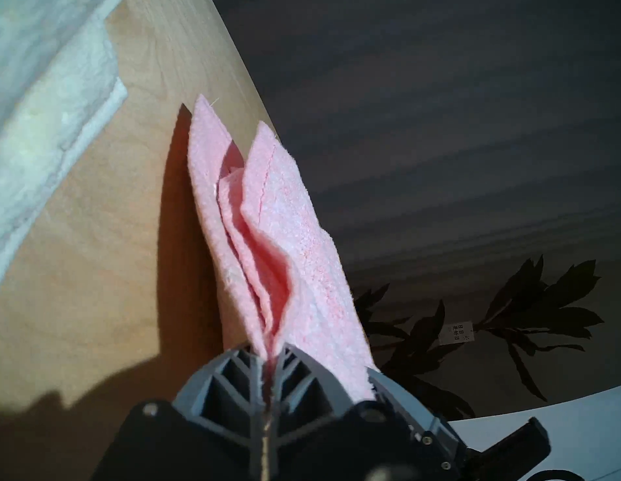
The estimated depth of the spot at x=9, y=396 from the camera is 59 millimeters.
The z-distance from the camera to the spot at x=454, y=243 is 1223 millimeters.
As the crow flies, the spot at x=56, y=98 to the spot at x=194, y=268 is 100 millimeters.
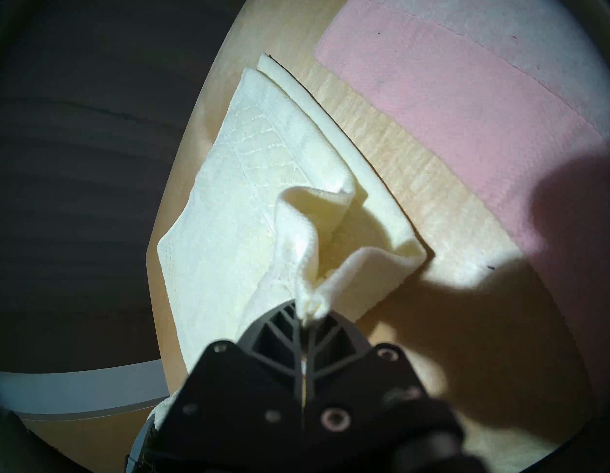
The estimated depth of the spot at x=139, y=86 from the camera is 712 millimeters.
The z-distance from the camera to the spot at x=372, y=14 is 132 millimeters.
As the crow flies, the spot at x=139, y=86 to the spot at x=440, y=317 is 1048 millimeters.
